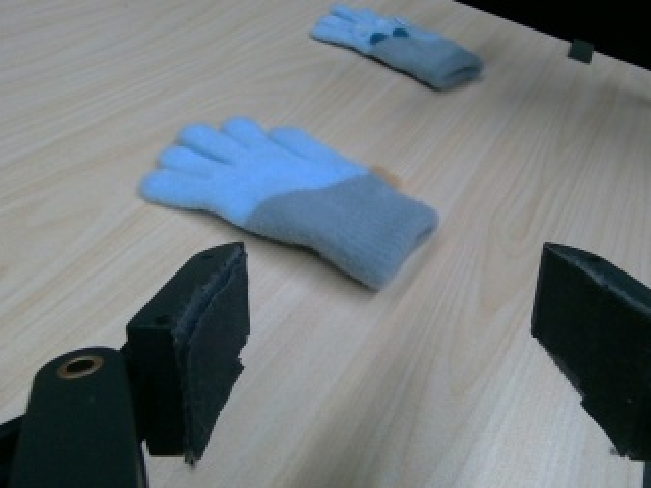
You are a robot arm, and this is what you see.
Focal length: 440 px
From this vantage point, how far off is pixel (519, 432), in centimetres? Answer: 15 cm or so.
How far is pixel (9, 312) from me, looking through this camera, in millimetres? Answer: It's about 164 mm away.
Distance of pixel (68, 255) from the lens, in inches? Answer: Depth: 7 in.
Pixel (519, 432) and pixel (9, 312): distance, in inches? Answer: Somewhere around 7 in.
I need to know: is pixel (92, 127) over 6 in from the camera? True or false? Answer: True
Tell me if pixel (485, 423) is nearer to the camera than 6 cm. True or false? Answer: False
